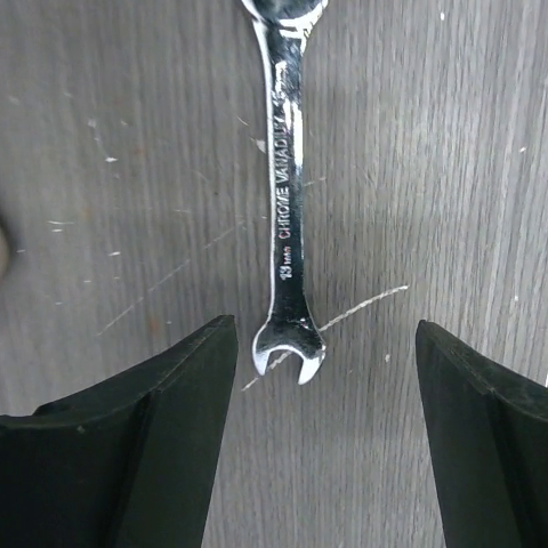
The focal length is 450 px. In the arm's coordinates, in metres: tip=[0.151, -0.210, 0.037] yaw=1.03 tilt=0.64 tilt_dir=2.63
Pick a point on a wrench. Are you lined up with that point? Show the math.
Wrench: pixel (283, 23)
Where the gripper would land if lowered straight down: (326, 303)
Gap right in the image ≈ -0.015 m
Gap up in the image ≈ 0.097 m
Image right, in the arm's axes = (cos(yaw), sin(yaw)) = (cos(1.03), sin(1.03)) = (0.515, 0.857)
Image up, in the arm's axes = (-sin(yaw), cos(yaw)) = (-0.857, 0.515)
Move = gap right × image right + gap up × image up = -0.015 × (0.515, 0.857) + 0.097 × (-0.857, 0.515) = (-0.091, 0.037) m
Target = tip + move = (0.151, -0.210) + (-0.091, 0.037) = (0.060, -0.173) m
Length of the move = √((-0.091)² + 0.037²) = 0.098 m
Lined up (within 0.02 m)? 0.098 ≥ 0.02, so no
